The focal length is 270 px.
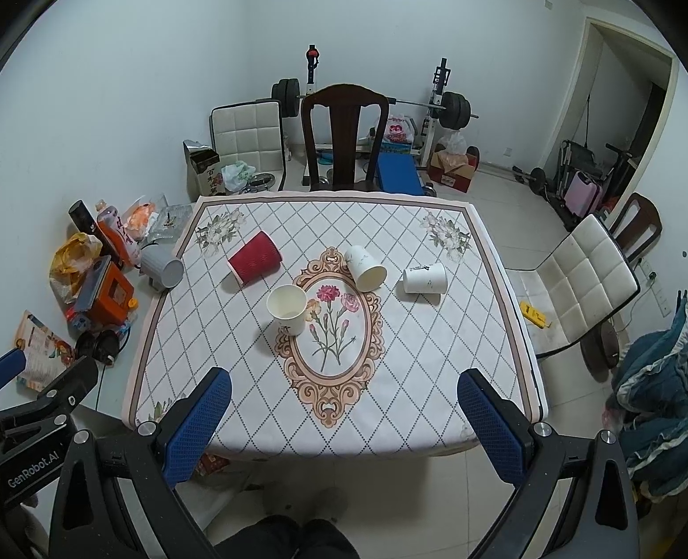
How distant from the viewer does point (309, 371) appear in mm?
493

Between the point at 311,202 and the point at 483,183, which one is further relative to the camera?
the point at 483,183

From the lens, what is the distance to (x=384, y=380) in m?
0.49

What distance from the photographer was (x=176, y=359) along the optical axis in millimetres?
484

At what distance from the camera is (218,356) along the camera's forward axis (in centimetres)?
49.9

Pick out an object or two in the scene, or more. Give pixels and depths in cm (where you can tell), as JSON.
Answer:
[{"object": "dark wooden chair", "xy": [342, 137], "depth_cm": 124.8}, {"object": "red ribbed cup", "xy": [254, 262], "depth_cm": 57.5}, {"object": "grey cup", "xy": [162, 268], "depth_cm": 53.6}, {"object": "white padded chair", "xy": [581, 279]}, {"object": "table", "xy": [240, 417], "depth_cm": 42.9}]

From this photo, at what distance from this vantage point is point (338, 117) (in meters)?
1.17

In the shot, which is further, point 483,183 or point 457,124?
point 483,183

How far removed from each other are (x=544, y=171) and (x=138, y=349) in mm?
3701

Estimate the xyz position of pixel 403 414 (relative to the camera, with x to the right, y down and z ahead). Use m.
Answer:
(0.109, 0.245, 0.447)

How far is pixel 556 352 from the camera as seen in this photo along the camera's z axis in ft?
2.79

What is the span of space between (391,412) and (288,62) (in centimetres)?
239.5

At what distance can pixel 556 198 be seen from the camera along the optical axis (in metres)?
2.25

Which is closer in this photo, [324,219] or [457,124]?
[324,219]

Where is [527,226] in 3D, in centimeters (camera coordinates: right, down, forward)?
(162.6, -48.9, 200.1)

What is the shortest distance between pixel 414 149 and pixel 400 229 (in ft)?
6.09

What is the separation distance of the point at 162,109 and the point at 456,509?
2.11 meters

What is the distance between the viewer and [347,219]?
2.464 feet
